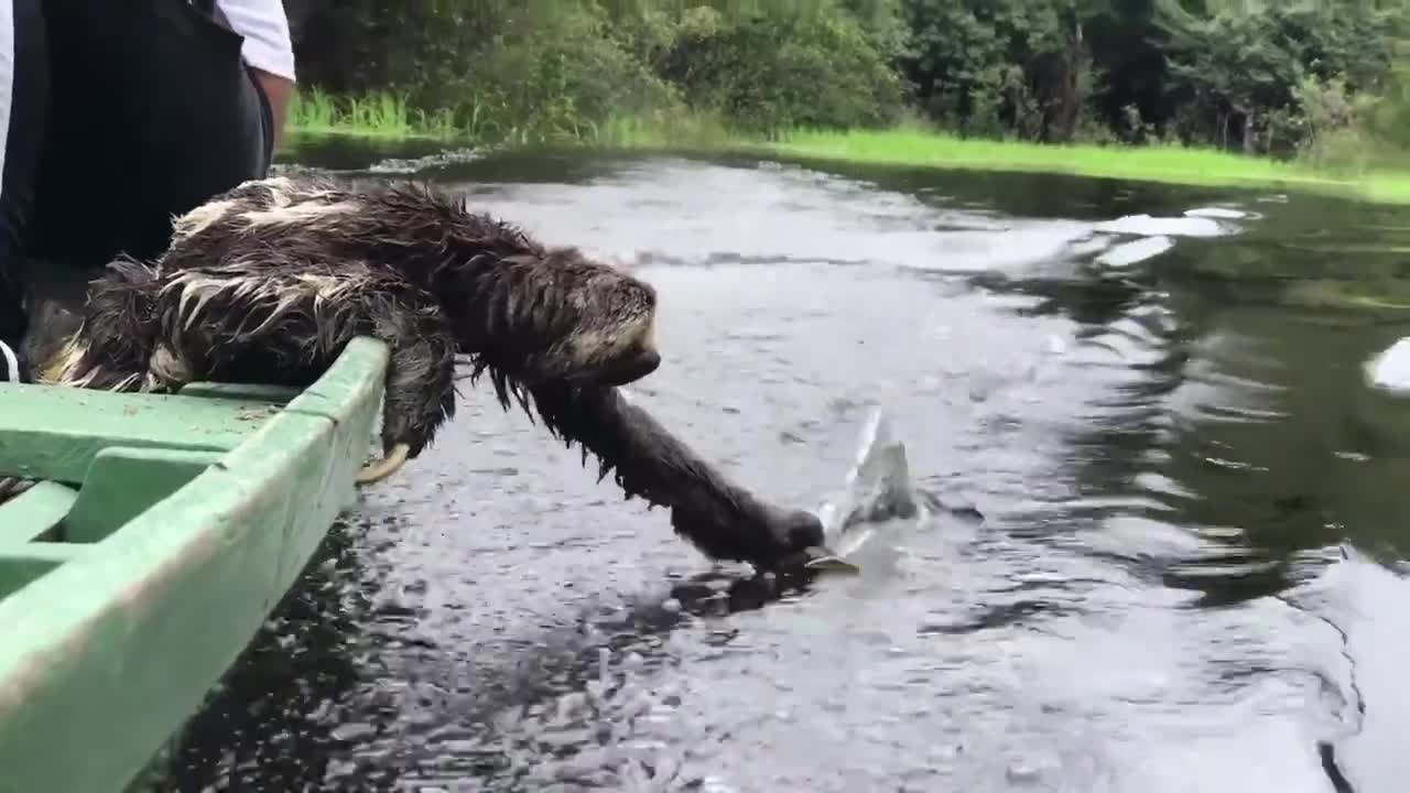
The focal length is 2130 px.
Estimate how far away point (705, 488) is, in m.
2.35
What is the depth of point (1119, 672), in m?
2.02
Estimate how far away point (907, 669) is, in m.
2.03
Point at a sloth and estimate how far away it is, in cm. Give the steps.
Pixel: (431, 317)
Opposite edges: (120, 256), (814, 516)
Apparent size = √((814 − 120)² + (516 − 256)²) = 741 px
Physical size ≈ 68.0 cm
Distance from the camera = focal length × physical size ÷ apparent size = 2130 × 68.0 ÷ 741 = 195.5 cm
